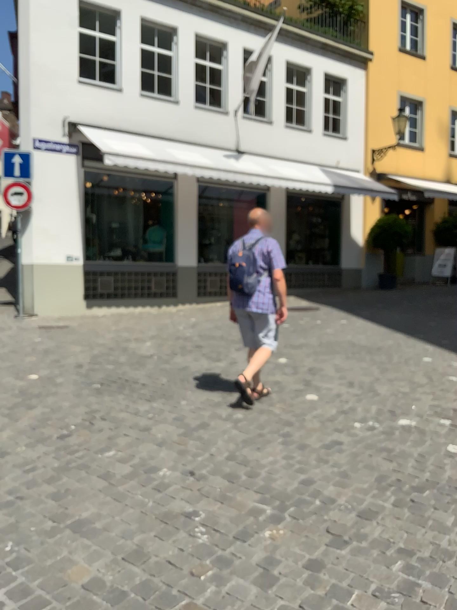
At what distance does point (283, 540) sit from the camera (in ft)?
7.76

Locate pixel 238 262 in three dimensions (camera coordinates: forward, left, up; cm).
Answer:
(421, -7, 34)

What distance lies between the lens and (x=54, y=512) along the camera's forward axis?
262 cm

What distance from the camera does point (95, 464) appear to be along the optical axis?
3.17 meters

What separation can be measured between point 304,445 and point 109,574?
66.0 inches

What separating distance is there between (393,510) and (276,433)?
114 centimetres

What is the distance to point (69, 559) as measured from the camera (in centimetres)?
223

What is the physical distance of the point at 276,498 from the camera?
2750 millimetres

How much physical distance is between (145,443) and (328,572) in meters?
1.67

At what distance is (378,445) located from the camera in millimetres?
3508

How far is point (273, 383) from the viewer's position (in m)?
4.91

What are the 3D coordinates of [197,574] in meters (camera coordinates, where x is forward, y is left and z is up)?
(2.14, 0.13, -1.13)

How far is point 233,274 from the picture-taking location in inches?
168

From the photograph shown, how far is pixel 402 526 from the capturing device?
251 centimetres

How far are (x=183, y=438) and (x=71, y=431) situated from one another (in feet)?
2.70

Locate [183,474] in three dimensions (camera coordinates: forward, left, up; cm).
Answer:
(303, 27, -100)
